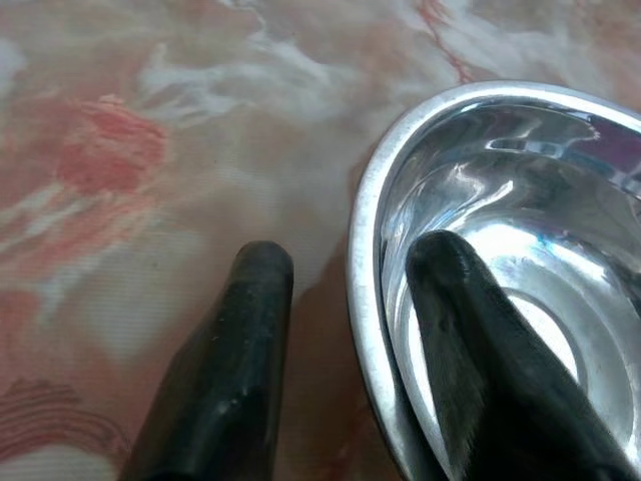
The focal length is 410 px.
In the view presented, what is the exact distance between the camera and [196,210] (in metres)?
0.136

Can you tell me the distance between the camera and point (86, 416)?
0.327ft

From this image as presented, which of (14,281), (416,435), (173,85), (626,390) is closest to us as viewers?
(416,435)

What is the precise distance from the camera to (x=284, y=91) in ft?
0.578

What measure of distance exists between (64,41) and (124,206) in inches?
3.35

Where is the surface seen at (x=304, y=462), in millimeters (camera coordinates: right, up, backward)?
(-5, -58, -103)

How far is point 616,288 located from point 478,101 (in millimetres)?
90

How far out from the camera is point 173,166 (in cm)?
14.3

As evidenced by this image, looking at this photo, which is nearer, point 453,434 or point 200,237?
point 453,434

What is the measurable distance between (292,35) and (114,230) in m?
0.131

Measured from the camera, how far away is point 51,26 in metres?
0.165

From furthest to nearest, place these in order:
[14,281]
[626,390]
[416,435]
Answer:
[626,390]
[14,281]
[416,435]

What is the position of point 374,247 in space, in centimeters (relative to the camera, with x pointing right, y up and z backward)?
(1.0, -0.2, -8.5)

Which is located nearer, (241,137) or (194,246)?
(194,246)

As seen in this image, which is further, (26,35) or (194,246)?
(26,35)

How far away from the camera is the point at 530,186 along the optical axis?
0.149 meters

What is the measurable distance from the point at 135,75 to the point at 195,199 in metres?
0.065

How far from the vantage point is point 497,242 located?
0.505 feet

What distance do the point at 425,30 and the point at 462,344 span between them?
21.2 centimetres

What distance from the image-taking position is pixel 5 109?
5.49 inches

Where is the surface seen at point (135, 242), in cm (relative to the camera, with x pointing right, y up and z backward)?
(-5.9, -0.1, -12.5)

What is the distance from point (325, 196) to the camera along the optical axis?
0.494ft

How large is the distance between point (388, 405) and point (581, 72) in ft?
0.867
